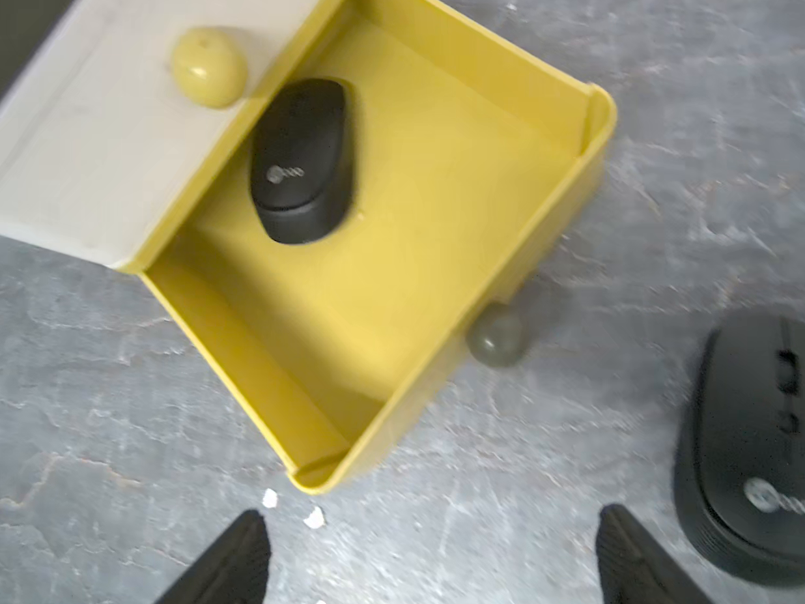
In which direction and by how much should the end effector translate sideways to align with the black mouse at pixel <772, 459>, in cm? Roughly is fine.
Right: 13 cm

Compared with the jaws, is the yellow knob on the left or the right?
Left

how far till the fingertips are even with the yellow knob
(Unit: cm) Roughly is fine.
13 cm

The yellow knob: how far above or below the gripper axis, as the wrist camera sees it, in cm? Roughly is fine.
Up: 9 cm

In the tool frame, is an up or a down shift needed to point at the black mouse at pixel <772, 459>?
Down

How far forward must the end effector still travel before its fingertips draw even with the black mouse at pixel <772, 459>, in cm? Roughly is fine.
6 cm

